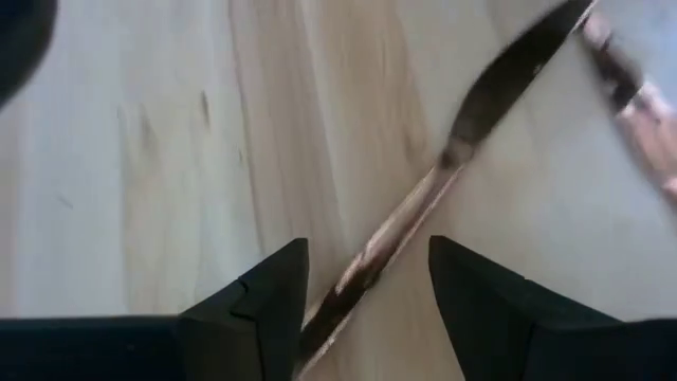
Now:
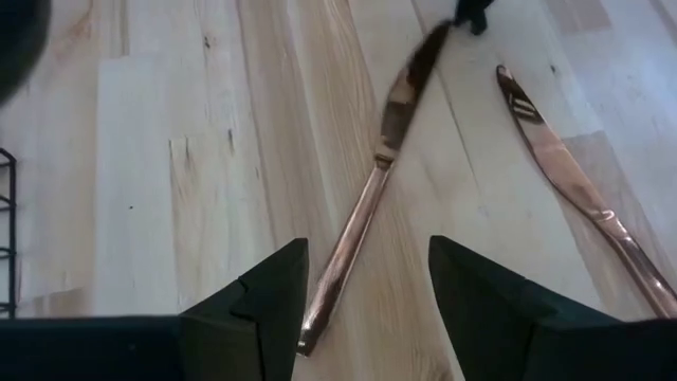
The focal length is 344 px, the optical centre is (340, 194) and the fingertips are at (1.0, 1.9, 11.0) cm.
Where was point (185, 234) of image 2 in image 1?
[140, 238]
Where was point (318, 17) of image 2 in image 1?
out of view
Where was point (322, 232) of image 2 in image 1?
[329, 238]
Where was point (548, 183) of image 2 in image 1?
[649, 185]
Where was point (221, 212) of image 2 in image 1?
[190, 209]
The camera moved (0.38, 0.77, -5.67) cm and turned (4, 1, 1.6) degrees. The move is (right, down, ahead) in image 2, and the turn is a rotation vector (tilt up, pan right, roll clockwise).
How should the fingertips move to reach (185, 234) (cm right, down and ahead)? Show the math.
In image 1: (140, 238)
Lens distortion: small
Without the rotation = (140, 238) rotated by (-4, -1, -1.6) degrees = (131, 269)
Shift in x = 131 - 185 = -54 px
Pixels from centre = 131 - 340 = -209 px
Depth = (focal length * move right - pixels from centre * move ahead) / shift = (344 * 0.38 - (-209) * (-5.67)) / (-54) = (130.72 - 1185.03) / (-54) = -1054.31 / (-54) = 19.5 cm
Right of the camera = (x - centre x) * depth / focal length = (185 - 340) * 19.5 / 344 = -8.8 cm
Down from the camera = (y - centre y) * depth / focal length = (234 - 194) * 19.5 / 344 = 2.3 cm
From the fingertips = (right, down, depth) - fingertips = (-8.8, 2.3, 19.5) - (1.0, 1.9, 11.0) = (-9.8, 0.4, 8.5) cm
Between the fingers? no
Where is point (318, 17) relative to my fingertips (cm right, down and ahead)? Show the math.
In image 1: out of view, so can't triangulate
Depth ~ 23.8 cm
Right of the camera = (x - centre x) * depth / focal length = (318 - 340) * 23.8 / 344 = -1.5 cm
Down from the camera = (y - centre y) * depth / focal length = (17 - 194) * 23.8 / 344 = -12.2 cm
From the fingertips = (right, down, depth) - fingertips = (-1.5, -12.2, 23.8) - (1.0, 1.9, 11.0) = (-2.5, -14.1, 12.8) cm
Between the fingers? no
